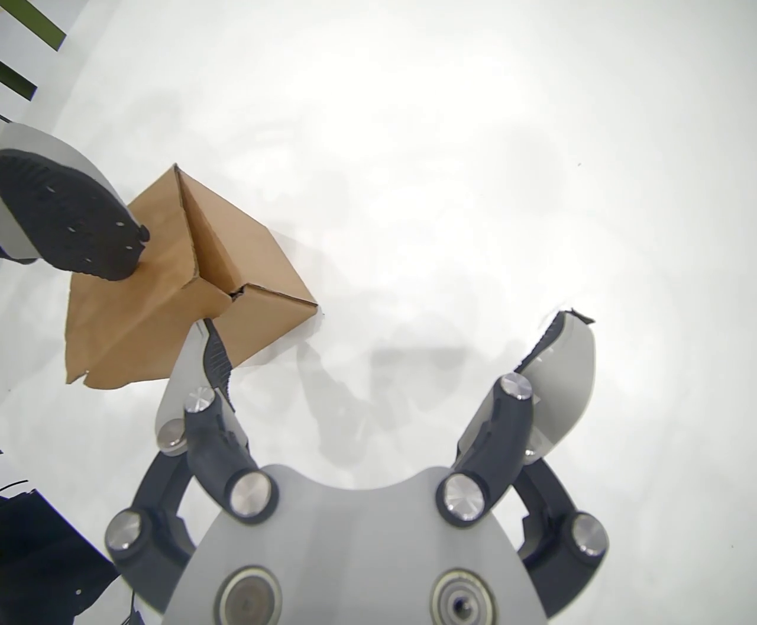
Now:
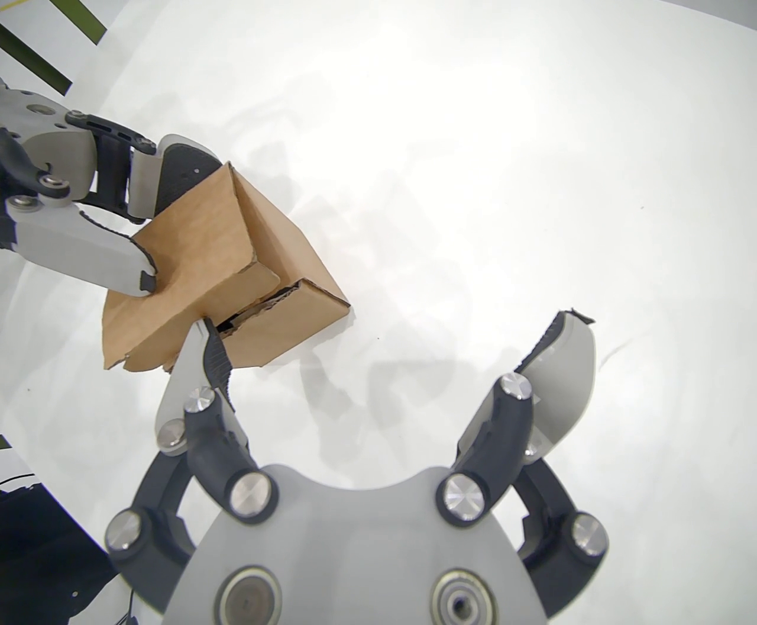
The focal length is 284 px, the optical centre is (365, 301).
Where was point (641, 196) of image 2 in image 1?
[588, 152]
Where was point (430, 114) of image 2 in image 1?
[371, 87]
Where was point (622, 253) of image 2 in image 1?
[568, 211]
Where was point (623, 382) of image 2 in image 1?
hidden
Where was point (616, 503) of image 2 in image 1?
[572, 467]
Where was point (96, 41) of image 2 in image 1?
[56, 47]
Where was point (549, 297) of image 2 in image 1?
[494, 262]
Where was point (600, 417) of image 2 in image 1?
hidden
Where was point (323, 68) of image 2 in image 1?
[267, 51]
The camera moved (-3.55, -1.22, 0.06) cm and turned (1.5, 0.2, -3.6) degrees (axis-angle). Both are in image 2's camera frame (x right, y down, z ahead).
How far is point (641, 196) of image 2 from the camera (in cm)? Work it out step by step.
In image 1: (588, 152)
Lens distortion: too large to triangulate
Estimated depth: about 16.8 cm
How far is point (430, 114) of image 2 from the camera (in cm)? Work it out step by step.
In image 1: (371, 87)
Lens distortion: too large to triangulate
Estimated depth: about 21.2 cm
